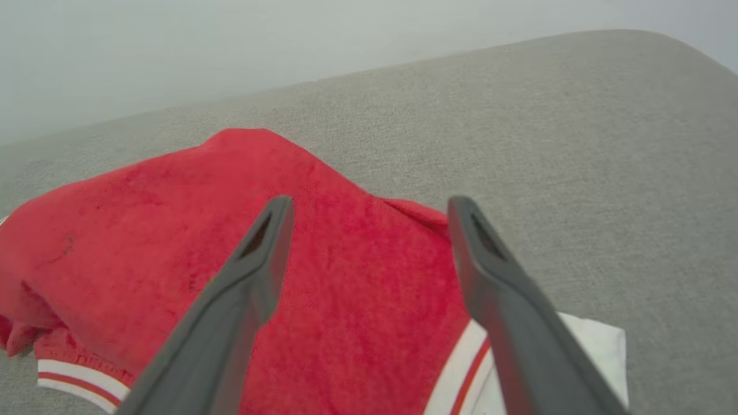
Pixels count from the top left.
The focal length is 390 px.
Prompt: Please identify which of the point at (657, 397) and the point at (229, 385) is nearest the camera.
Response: the point at (229, 385)

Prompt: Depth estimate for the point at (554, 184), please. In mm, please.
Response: 259 mm

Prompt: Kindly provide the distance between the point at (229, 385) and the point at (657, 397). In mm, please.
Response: 190 mm

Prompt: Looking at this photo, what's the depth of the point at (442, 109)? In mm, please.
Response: 339 mm

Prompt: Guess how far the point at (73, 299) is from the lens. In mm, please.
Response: 192 mm

